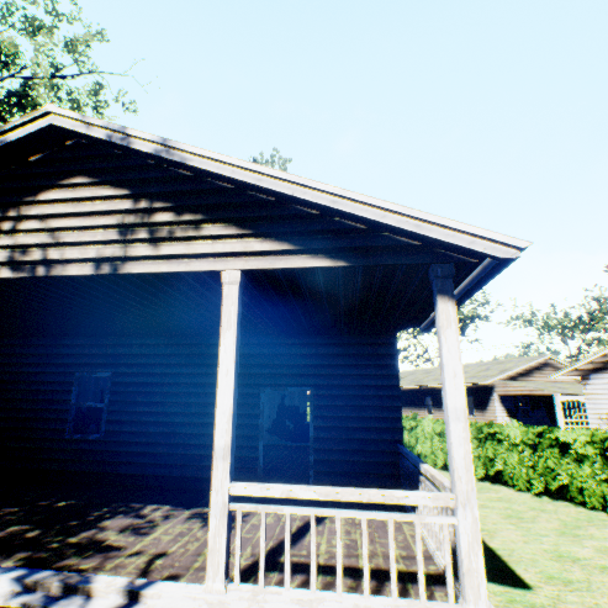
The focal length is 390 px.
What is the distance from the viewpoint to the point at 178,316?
7.57m

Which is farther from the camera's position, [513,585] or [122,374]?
[122,374]

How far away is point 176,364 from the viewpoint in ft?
32.1

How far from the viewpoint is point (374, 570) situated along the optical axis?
197 inches

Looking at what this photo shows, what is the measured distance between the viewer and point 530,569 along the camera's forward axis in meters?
7.94

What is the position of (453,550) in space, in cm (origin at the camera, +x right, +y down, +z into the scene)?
(164, 273, 464)

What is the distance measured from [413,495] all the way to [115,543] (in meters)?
4.22

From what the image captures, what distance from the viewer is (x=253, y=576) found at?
4675 mm

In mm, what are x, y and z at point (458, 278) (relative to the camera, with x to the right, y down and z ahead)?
(1949, -344, 5164)

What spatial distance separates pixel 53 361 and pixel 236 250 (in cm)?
807

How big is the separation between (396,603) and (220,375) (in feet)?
9.22

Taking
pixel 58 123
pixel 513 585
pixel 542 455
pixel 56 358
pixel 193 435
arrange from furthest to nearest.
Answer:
pixel 542 455, pixel 56 358, pixel 193 435, pixel 513 585, pixel 58 123

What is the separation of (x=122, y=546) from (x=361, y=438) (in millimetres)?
5211

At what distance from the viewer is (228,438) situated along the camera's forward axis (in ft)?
14.5

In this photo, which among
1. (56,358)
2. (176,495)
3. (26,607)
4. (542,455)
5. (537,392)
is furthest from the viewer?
(537,392)

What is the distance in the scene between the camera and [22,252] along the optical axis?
5228 mm

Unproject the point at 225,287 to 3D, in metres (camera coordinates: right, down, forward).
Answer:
(-0.99, -0.21, 4.83)

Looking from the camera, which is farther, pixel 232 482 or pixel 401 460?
pixel 401 460

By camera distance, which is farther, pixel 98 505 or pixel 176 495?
pixel 176 495

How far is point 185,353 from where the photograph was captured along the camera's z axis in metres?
9.83

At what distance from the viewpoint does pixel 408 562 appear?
5.27 metres

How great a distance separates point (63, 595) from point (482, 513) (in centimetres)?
1111

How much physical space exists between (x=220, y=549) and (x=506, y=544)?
7843 millimetres
